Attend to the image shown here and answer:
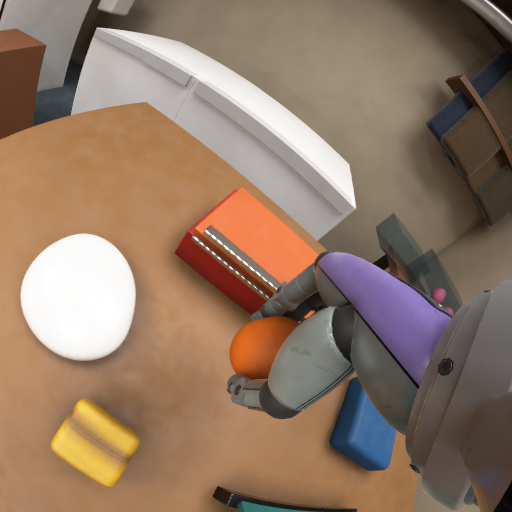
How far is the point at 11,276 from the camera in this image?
0.159 meters

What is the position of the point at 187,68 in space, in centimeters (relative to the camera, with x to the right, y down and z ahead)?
(-25.1, -68.8, 64.2)

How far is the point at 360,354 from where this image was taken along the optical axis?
0.062 m

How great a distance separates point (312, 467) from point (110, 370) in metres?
0.306

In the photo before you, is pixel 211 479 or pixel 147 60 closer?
pixel 211 479

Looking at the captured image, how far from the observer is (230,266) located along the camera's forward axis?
29.7 cm

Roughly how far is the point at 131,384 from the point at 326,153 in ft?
3.600

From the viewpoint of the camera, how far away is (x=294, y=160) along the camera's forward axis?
2.254 feet

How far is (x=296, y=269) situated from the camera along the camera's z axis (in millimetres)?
363

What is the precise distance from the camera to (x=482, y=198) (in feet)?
3.557

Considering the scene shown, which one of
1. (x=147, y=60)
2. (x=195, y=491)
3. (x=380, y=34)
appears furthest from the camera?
(x=380, y=34)

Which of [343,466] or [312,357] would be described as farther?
[343,466]

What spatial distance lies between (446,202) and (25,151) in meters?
2.401

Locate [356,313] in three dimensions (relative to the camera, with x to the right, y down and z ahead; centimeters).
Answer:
(3.4, 2.0, 7.3)

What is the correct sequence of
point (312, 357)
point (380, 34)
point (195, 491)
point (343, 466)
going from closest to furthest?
point (312, 357) → point (195, 491) → point (343, 466) → point (380, 34)

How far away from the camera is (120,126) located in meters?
0.400

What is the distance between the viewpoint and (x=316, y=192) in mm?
733

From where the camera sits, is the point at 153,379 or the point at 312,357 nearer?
the point at 312,357

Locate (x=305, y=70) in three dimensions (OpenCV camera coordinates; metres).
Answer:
(0.372, -1.395, 1.352)

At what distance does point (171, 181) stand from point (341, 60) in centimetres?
171.8

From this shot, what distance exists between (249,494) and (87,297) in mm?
290

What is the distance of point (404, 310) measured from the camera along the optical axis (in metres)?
0.059

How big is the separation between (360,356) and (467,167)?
1.805 m
